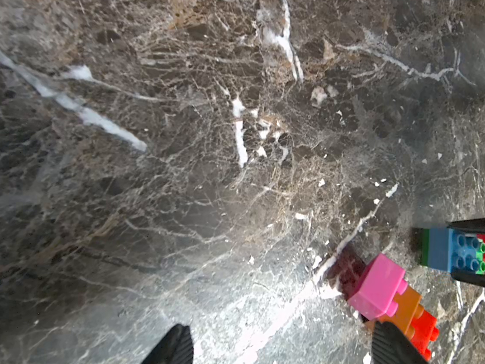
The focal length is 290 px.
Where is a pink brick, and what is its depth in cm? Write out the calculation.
Position in the image: (381, 281)
Endpoints: (364, 316), (397, 265)
Size in pixels = sqrt((397 - 364)**2 + (316 - 265)**2) = 61 px
Physical size ~ 3.9 cm
Depth = focal length * physical size / size in pixels = 290 * 3.9 / 61 = 18.5 cm
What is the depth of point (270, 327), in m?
0.177
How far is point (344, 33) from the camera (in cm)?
23.4
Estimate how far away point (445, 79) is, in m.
0.316
